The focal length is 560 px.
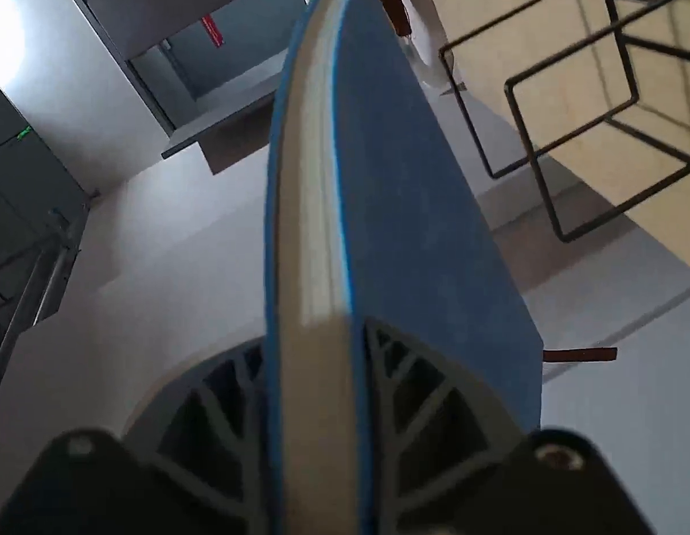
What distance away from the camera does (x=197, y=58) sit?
5654 mm

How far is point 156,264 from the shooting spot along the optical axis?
2756mm

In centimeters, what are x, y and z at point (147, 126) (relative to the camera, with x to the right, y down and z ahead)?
(-155.6, -107.6, 420.3)

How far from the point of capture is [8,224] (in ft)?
16.723

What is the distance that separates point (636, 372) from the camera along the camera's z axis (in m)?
1.299

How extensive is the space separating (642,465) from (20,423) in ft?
7.616

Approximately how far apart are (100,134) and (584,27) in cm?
434.3

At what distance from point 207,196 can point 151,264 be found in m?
0.869

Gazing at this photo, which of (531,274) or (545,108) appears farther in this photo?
(531,274)

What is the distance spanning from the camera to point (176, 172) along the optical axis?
403.8cm

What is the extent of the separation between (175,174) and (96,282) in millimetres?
1058

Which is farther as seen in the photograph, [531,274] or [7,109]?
[7,109]

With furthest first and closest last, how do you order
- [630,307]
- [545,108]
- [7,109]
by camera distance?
[7,109] → [630,307] → [545,108]

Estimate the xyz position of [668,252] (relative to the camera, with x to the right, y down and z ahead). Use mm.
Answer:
(1015, -28, 1700)

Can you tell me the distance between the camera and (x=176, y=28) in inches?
148.71

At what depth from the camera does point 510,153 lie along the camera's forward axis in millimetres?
2086

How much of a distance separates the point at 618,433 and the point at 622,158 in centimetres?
92.0

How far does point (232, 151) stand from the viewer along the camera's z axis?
12.530 ft

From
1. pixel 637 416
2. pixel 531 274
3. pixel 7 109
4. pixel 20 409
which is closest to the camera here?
pixel 637 416

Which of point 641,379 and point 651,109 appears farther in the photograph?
point 641,379

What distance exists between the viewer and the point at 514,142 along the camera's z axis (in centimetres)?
211.8

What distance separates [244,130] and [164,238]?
106.2cm

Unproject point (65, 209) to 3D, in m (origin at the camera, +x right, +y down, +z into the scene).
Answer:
(-2.319, -0.439, 4.454)
